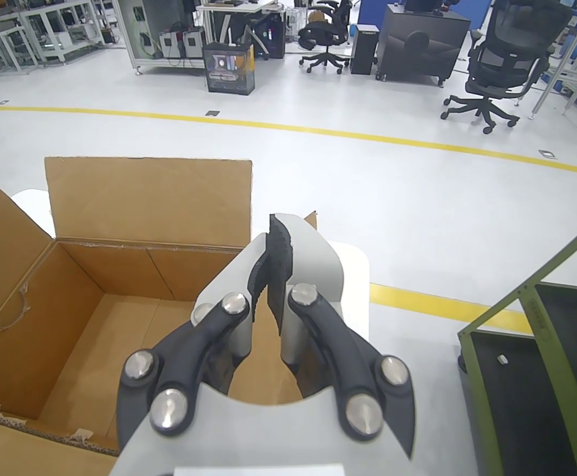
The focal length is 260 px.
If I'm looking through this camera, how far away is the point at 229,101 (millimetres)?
2539 mm
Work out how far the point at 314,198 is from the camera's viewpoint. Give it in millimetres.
1599 mm
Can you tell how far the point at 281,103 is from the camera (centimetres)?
252.5 cm
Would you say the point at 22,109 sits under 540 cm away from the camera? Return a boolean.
true
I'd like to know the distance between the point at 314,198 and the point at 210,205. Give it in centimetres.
130.3 cm
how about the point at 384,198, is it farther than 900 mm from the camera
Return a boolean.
true
